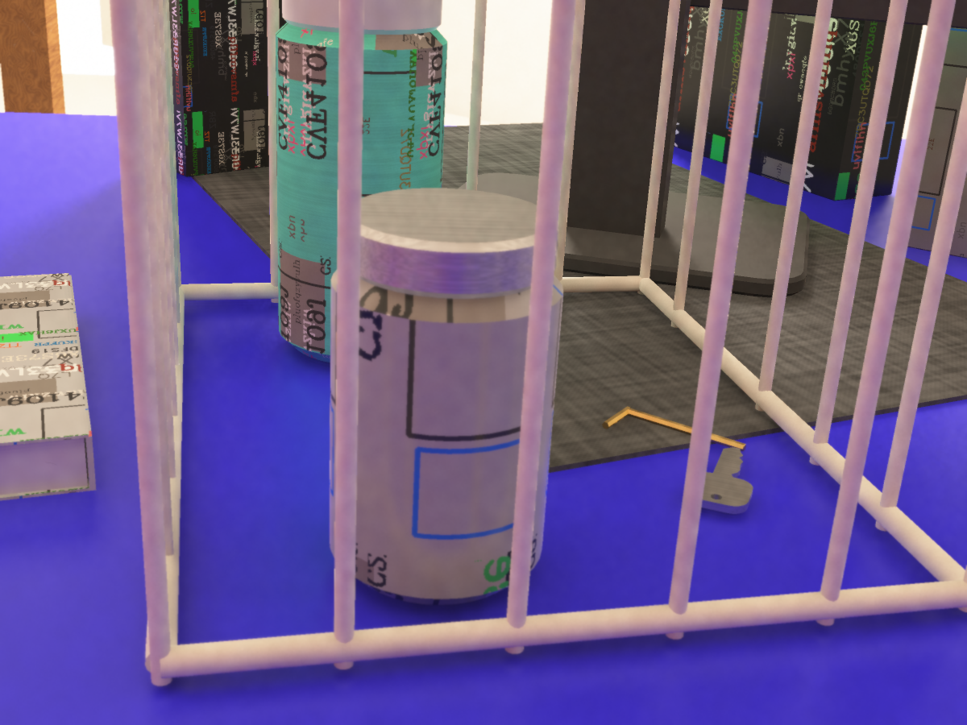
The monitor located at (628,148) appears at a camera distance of 66 centimetres.
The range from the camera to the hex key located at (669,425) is 46 centimetres.
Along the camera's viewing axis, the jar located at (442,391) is 31 centimetres out.
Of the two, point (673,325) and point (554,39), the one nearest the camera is point (554,39).
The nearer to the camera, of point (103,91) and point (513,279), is point (513,279).
